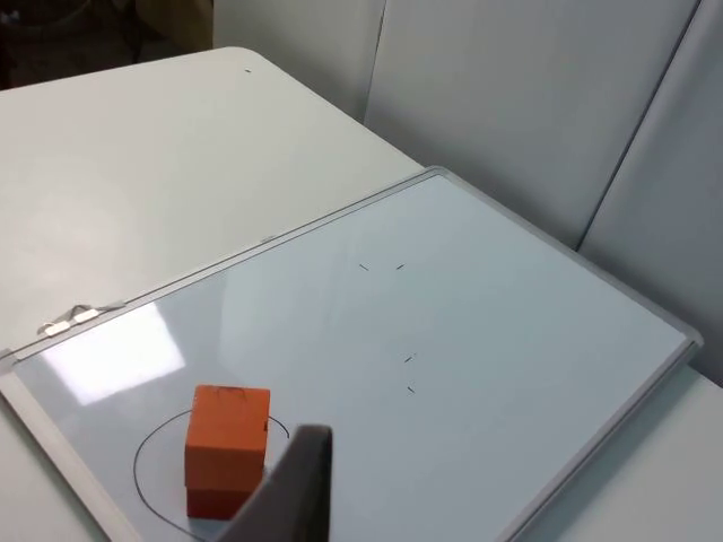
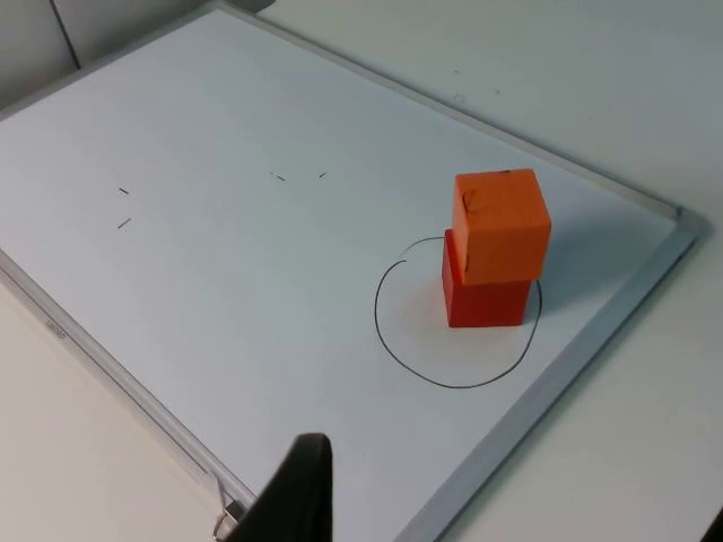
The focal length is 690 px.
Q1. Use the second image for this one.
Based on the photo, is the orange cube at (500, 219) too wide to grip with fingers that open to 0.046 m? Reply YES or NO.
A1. YES.

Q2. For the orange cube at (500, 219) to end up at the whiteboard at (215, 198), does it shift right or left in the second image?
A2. Left.

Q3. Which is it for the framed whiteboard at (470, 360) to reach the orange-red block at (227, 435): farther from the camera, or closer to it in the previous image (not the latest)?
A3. Closer.

